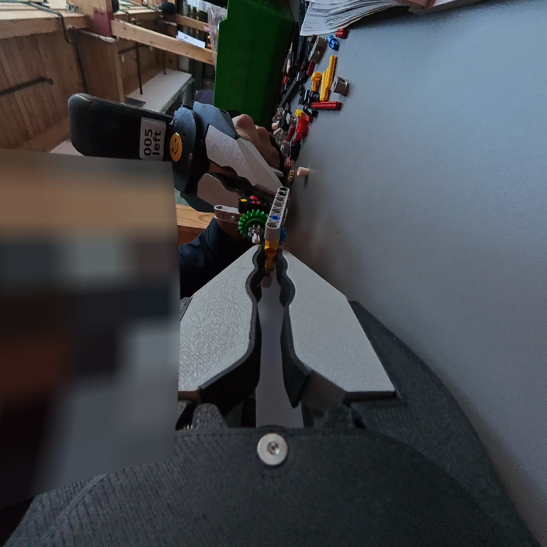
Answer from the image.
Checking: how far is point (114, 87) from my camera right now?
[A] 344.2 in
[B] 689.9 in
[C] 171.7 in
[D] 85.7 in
[C] 171.7 in
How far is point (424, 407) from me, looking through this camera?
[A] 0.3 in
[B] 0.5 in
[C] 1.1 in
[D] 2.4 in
[D] 2.4 in
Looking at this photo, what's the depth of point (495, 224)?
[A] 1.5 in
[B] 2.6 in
[B] 2.6 in
